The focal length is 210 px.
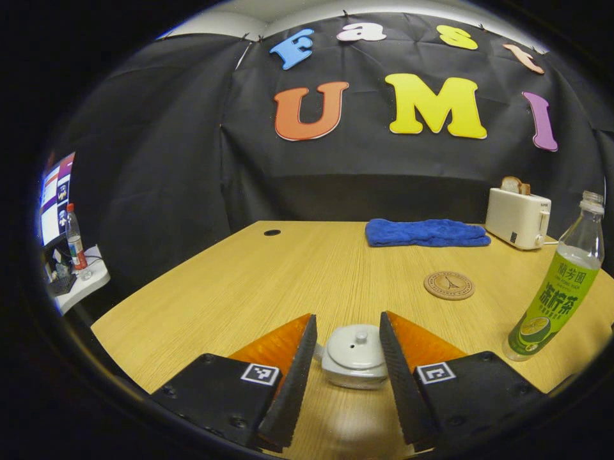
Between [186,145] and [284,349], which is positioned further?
[186,145]

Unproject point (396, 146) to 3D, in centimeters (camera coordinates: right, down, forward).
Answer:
(26.8, -30.3, 54.1)

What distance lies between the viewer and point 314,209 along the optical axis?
0.714 meters

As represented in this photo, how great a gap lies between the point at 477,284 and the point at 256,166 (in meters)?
0.815

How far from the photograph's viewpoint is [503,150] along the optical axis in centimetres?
36.1

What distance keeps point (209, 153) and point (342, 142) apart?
0.566 metres

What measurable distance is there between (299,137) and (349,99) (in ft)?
0.797

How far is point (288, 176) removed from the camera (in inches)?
28.35

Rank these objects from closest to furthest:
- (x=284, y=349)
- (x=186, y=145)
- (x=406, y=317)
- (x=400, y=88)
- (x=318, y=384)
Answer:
(x=284, y=349), (x=318, y=384), (x=406, y=317), (x=400, y=88), (x=186, y=145)

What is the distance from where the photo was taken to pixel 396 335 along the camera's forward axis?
0.336 ft

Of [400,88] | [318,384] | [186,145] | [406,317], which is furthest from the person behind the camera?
[186,145]

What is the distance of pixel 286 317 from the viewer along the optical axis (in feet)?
0.780

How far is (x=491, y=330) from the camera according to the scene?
0.430 ft

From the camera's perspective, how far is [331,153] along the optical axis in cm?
63.8

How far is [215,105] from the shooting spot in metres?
0.700

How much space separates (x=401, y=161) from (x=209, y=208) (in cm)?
76.0

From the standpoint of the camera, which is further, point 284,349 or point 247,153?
point 247,153

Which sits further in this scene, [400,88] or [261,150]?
[261,150]

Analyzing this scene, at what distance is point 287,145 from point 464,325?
30.54 inches

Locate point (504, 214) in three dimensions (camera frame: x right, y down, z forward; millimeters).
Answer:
(510, -49, 338)

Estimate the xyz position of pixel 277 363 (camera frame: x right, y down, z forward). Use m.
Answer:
(-0.020, 0.078, 0.083)

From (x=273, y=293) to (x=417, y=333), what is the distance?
0.764 feet

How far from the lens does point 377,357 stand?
10.5 centimetres
